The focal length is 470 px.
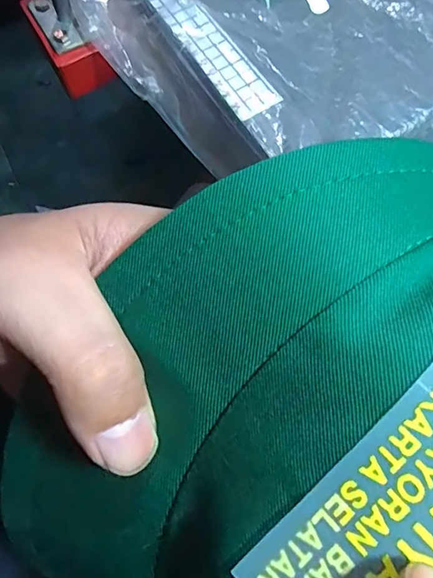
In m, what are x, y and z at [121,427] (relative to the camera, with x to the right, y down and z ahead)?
(-0.023, 0.032, 0.122)

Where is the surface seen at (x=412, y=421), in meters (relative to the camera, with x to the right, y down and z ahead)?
(0.040, 0.026, 0.101)

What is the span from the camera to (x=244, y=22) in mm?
302

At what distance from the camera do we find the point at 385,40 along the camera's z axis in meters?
0.296

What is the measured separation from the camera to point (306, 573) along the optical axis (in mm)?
109

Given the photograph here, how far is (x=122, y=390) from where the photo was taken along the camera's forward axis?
118 millimetres

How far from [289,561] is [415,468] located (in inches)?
1.35

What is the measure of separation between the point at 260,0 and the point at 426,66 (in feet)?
0.405

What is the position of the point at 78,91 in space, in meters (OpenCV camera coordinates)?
(-0.106, -0.153, 0.346)

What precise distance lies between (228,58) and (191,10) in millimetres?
43

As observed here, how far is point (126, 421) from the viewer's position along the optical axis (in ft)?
0.402

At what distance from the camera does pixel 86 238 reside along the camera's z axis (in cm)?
13.2

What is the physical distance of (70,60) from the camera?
32.6 cm

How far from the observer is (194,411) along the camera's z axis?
5.00 inches

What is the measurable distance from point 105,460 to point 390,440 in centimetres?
6.8

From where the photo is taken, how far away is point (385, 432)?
0.102 metres

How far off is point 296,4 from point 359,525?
1.054 feet

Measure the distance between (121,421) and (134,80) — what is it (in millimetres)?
265
